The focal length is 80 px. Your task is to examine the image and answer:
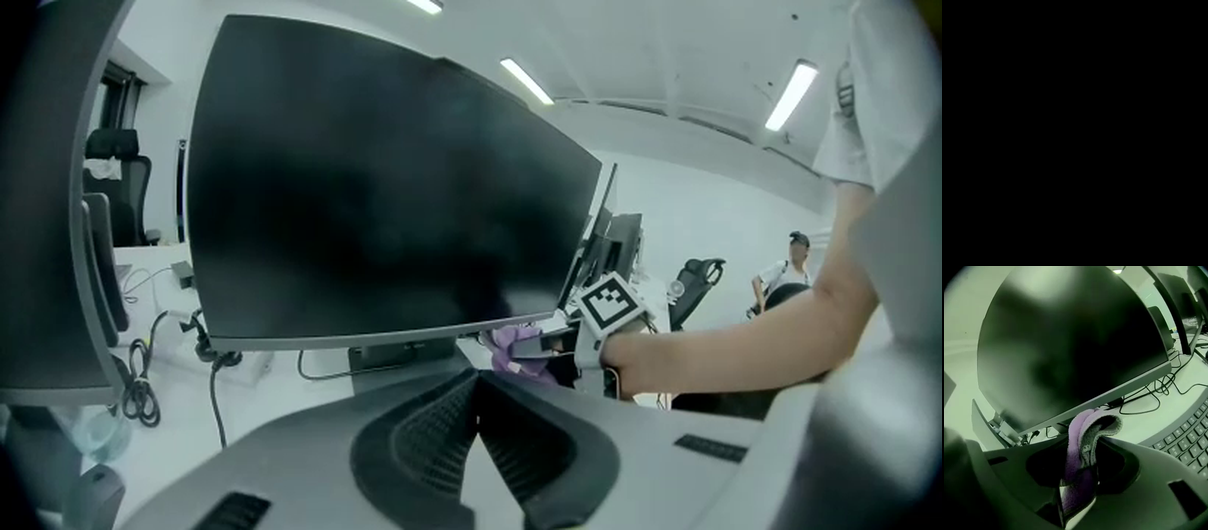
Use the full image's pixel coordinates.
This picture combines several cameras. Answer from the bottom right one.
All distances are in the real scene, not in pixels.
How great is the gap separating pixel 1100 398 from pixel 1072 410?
0.178 feet

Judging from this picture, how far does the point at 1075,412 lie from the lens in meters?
0.142

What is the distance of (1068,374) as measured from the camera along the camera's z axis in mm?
110

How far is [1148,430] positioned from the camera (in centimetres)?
12.2

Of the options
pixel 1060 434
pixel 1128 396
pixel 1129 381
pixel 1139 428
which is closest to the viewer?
pixel 1129 381

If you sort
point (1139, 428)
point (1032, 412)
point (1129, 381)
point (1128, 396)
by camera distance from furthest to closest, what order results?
point (1128, 396) > point (1032, 412) > point (1139, 428) > point (1129, 381)

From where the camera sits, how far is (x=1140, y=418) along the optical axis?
0.158m

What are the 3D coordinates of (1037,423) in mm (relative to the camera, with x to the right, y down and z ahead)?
(-112, 73, 208)

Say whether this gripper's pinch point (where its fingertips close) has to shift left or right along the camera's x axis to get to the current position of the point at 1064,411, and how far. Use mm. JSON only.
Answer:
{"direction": "left", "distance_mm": 24}

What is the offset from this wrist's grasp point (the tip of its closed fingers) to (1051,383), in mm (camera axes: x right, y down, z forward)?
(-43, -75, 17)

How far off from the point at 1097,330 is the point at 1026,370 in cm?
12.9

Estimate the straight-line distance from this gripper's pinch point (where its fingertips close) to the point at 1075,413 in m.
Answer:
0.043

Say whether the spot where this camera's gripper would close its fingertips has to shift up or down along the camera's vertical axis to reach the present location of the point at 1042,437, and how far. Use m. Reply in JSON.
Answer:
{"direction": "down", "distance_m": 0.175}

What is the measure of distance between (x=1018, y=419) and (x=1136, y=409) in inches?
14.96

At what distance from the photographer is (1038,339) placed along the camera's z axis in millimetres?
91

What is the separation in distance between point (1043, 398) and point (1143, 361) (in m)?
0.173

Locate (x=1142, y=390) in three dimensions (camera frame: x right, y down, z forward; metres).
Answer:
(0.223, -0.025, 0.208)

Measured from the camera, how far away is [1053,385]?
0.417 feet

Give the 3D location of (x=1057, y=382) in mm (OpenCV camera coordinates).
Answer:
(-30, -25, 122)

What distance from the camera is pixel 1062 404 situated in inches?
5.61

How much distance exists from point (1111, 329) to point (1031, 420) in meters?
0.265

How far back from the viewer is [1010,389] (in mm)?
164

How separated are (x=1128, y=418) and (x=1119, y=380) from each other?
14.3 cm

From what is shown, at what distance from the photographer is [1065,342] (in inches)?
3.43

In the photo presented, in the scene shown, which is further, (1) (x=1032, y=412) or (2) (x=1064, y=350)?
(1) (x=1032, y=412)

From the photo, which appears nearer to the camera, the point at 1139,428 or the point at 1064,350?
the point at 1064,350

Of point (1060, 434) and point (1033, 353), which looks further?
point (1060, 434)
